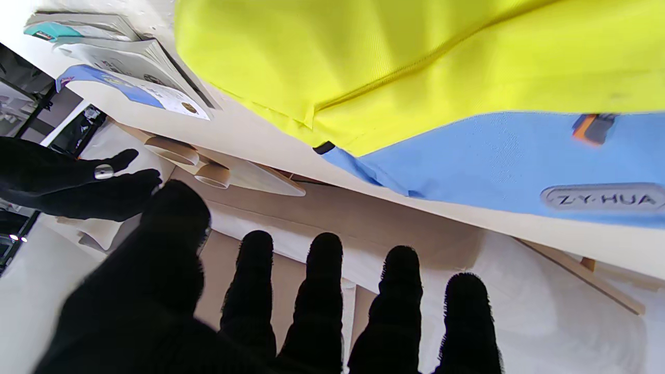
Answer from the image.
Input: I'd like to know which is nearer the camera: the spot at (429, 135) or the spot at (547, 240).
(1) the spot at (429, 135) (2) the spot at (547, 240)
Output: (1)
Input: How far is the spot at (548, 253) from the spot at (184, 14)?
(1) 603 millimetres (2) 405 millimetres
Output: (1)
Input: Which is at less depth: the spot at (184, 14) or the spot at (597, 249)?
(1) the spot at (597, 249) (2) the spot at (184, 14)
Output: (2)
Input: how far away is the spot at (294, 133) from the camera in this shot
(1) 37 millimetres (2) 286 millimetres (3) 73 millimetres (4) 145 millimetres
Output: (2)
